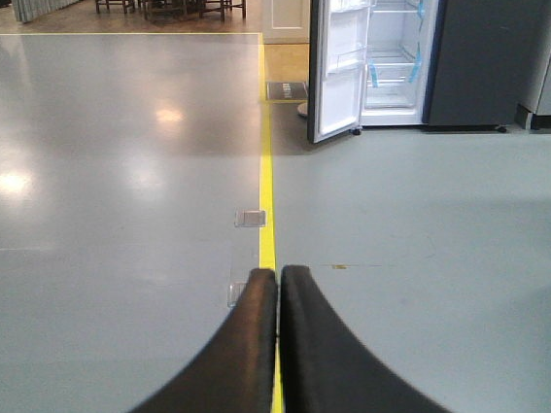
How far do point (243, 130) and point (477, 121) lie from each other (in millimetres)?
1282

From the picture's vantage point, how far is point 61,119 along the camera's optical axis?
113.72 inches

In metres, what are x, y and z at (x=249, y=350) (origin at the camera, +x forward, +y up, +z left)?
(0.081, -0.024, 0.004)

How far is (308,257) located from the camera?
5.419 ft

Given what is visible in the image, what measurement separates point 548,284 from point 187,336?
3.644 ft

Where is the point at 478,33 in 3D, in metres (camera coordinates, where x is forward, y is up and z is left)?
(2.359, 0.859, -1.006)

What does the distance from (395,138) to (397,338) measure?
1464mm

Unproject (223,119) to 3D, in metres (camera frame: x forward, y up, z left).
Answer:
(2.862, 0.525, 0.309)

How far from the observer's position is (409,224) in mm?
1816

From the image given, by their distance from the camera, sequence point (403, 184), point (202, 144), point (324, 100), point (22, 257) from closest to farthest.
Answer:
point (22, 257) → point (403, 184) → point (324, 100) → point (202, 144)

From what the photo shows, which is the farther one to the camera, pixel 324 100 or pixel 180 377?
pixel 324 100

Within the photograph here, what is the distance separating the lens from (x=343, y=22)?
86.29 inches

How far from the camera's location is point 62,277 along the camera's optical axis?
1577 mm

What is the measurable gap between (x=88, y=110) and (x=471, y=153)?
7.454 feet

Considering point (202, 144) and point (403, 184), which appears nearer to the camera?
point (403, 184)

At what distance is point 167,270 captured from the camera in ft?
5.238

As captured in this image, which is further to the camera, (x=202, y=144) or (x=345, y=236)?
(x=202, y=144)

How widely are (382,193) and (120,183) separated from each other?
3.764 ft

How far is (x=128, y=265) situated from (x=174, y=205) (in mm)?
410

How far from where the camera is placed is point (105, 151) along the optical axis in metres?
2.473

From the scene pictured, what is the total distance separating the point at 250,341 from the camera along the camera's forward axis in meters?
0.084

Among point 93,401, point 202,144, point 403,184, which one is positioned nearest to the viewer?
point 93,401

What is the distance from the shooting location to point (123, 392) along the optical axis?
1.193 m
